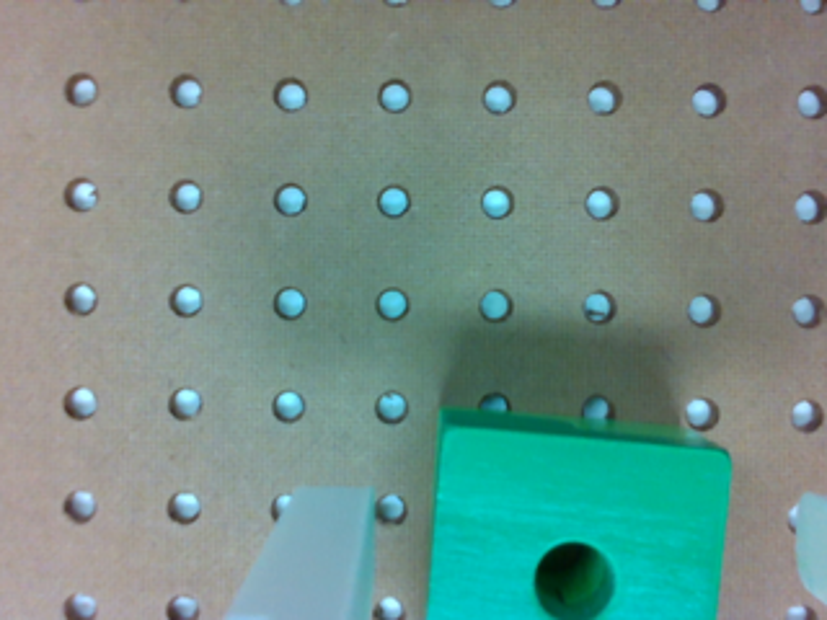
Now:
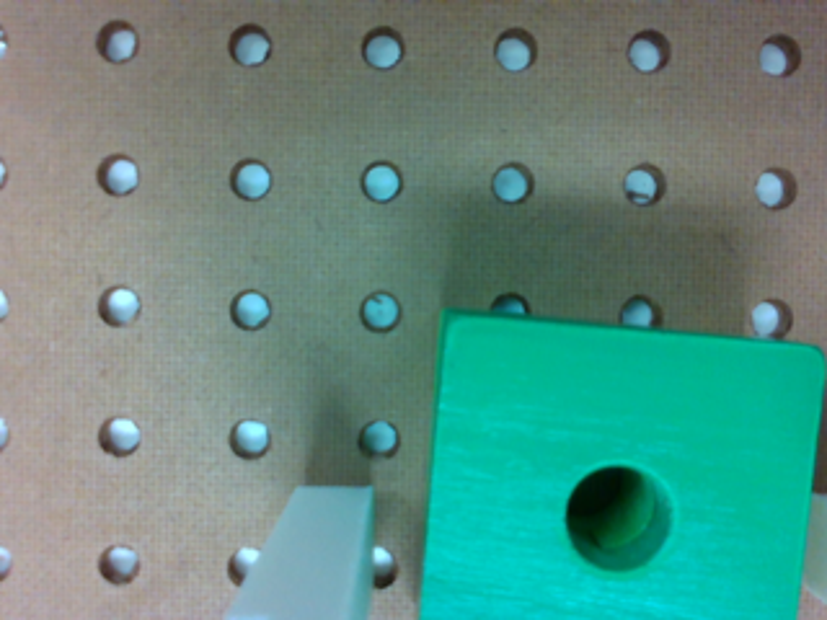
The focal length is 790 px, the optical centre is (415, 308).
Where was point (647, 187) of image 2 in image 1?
[603, 306]
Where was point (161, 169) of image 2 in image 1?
[219, 296]
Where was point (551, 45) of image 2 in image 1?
[526, 197]
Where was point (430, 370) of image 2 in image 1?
[431, 454]
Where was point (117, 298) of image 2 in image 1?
[183, 396]
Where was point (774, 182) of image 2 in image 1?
[704, 303]
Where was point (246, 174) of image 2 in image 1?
[286, 297]
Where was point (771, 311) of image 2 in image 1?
[703, 405]
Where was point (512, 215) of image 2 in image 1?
[496, 331]
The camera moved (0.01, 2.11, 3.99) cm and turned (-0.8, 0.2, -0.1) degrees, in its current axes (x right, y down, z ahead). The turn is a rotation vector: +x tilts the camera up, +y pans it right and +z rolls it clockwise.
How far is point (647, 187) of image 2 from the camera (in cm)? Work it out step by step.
Match in image 1: (603, 306)
Lens distortion: small
Corrected for the turn = (603, 306) rotated by (0.8, -0.2, 0.1) degrees = (600, 295)
Shift in y = 295 - 187 = 108 px
Pixels from centre = 295 - 308 = -13 px
Depth = (focal length × move down - pixels from centre × move ahead) / shift = (790 × 2.11 - (-13) × 3.99) / 108 = (1666.9 - (-51.87)) / 108 = 1718.77 / 108 = 15.9 cm
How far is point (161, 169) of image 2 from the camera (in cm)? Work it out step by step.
Match in image 1: (219, 296)
Lens distortion: small
Corrected for the turn = (219, 296) rotated by (0.8, -0.2, 0.1) degrees = (216, 285)
Shift in y = 285 - 169 = 116 px
Pixels from centre = 285 - 308 = -23 px
Depth = (focal length × move down - pixels from centre × move ahead) / shift = (790 × 2.11 - (-23) × 3.99) / 116 = (1666.9 - (-91.77)) / 116 = 1758.67 / 116 = 15.2 cm
